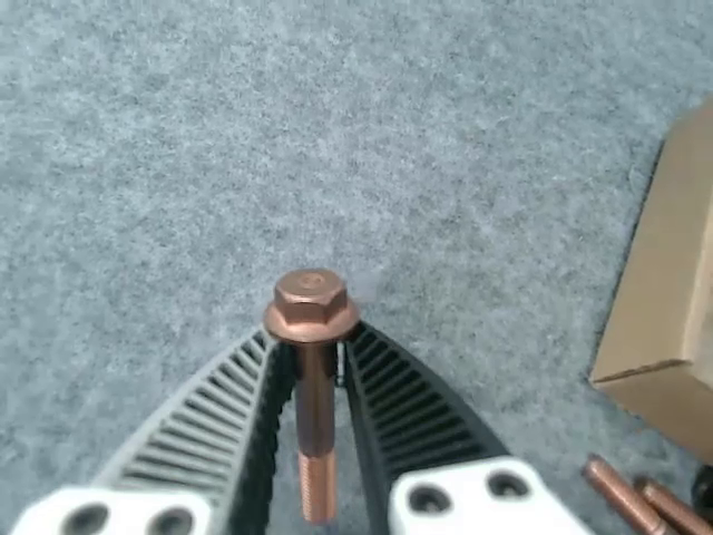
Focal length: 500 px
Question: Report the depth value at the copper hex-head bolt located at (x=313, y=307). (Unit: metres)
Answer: 0.110 m

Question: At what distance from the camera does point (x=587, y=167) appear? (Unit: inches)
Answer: 8.9 in

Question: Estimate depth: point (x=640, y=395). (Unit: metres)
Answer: 0.169 m

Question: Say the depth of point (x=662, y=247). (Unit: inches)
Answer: 7.3 in

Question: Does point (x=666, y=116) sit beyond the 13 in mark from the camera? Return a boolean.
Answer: false

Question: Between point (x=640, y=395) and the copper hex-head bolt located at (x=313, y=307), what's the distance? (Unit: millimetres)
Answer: 125 mm

